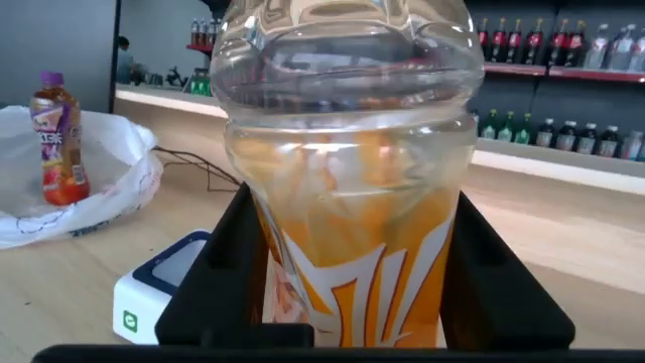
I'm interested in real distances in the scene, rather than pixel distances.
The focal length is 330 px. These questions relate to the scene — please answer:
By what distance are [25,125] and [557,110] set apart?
1941mm

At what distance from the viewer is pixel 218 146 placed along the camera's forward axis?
30.91 inches

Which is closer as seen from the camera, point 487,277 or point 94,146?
point 487,277

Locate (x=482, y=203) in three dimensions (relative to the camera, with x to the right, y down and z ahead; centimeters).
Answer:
(25.2, 3.8, 51.6)

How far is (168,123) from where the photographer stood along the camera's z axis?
840 millimetres

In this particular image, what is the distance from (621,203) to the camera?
428 millimetres

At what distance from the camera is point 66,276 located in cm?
39.1

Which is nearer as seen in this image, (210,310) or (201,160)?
(210,310)

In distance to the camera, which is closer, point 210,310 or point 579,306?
point 210,310

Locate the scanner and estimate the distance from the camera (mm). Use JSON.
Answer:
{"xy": [161, 293], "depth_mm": 280}

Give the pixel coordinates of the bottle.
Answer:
(347, 192)

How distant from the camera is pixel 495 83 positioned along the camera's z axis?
5.560 ft

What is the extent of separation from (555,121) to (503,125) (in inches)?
9.07

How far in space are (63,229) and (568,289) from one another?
0.687 m

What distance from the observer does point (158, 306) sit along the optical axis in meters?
0.269

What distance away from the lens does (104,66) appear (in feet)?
2.439

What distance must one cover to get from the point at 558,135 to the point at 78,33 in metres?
1.848

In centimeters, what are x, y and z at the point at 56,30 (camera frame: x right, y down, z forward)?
(-61.6, -34.3, 75.6)

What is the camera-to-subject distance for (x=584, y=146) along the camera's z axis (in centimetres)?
144.8
